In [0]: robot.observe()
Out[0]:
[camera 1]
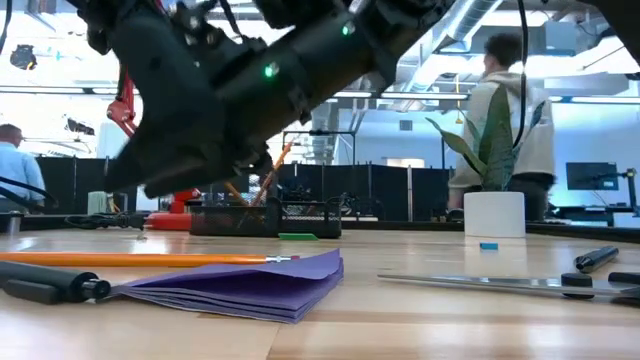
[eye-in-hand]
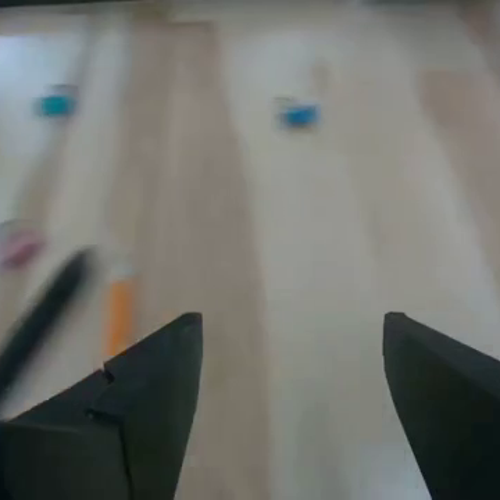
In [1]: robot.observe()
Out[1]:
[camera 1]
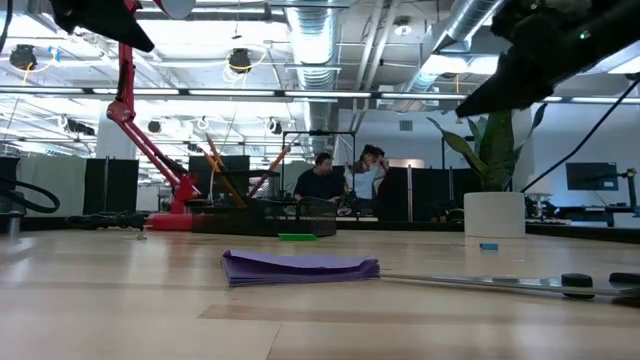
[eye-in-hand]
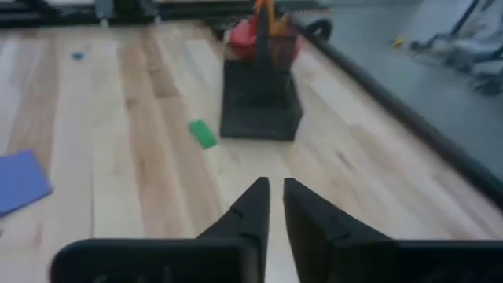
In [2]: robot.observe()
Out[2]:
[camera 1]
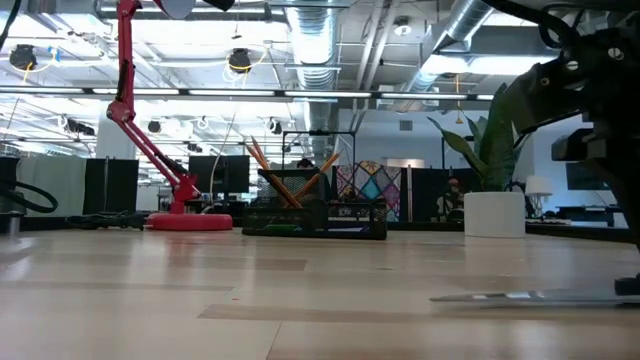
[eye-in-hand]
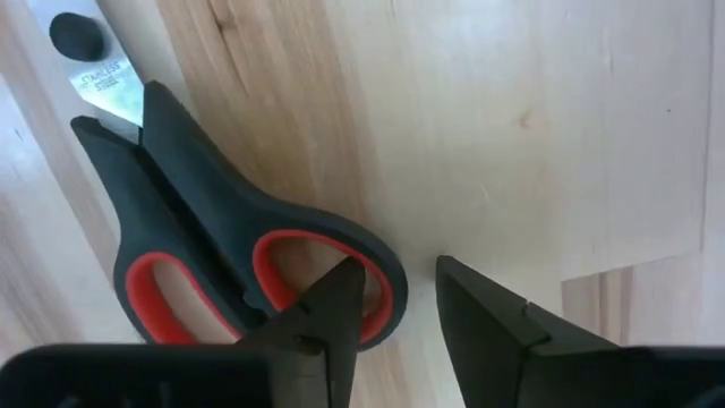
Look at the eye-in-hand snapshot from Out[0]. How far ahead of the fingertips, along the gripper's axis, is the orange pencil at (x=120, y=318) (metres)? 0.050 metres.
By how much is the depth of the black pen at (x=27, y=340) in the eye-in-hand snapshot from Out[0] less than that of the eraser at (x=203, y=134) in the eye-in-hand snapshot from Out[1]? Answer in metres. 0.182 metres.
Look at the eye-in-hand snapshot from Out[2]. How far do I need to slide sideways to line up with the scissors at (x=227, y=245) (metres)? Left: 0.046 metres.
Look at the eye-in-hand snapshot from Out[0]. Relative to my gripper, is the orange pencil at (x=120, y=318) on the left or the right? Left.
